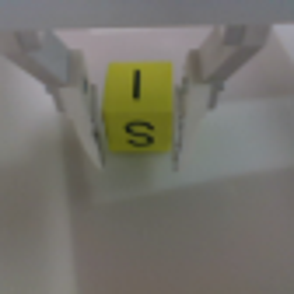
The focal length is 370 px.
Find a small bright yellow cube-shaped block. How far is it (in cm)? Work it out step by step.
Location: (138, 117)
Opposite edges: (136, 64), (136, 152)
Apparent span = 152 − 64 = 88 px
True span ≈ 4.4 cm
Distance from the camera = focal length × true span / apparent span = 370 × 4.4 / 88 = 18.5 cm
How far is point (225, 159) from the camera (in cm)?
19.7
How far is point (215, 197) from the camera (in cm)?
18.3
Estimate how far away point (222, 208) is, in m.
0.180
